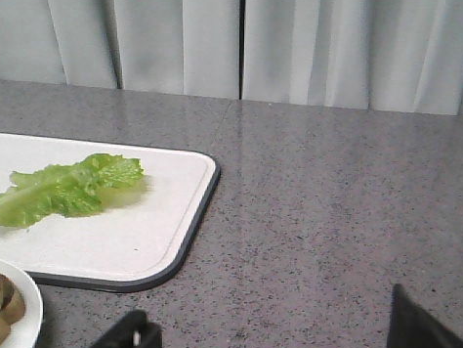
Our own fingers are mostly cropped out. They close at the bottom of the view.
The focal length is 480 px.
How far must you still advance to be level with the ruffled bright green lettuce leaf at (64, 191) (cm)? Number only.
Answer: 34.9
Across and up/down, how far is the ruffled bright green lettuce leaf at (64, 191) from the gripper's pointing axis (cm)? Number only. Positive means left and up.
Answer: (19.9, -7.8)
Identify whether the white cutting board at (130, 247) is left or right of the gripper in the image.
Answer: left
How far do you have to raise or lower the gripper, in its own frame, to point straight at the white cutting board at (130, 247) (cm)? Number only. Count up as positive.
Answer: -10.9
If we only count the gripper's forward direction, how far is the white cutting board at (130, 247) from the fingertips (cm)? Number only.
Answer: 28.6
